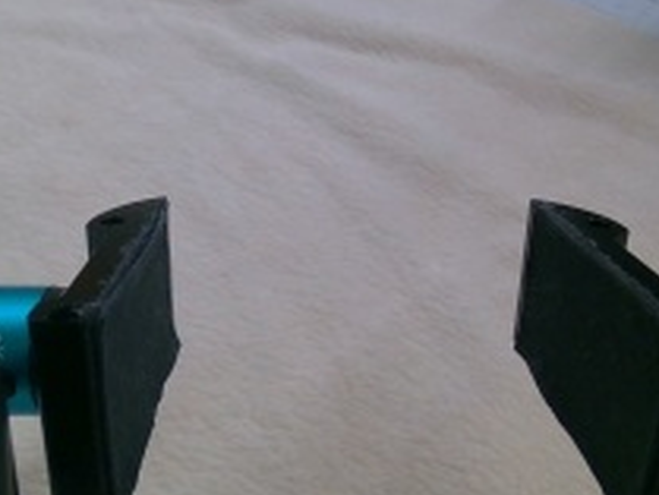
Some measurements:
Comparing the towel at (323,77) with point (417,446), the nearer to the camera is point (417,446).
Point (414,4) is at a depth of 33.4cm.
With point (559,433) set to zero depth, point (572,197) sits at 6.7cm.
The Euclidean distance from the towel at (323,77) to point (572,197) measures 10.7cm.
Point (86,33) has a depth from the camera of 27.7cm.
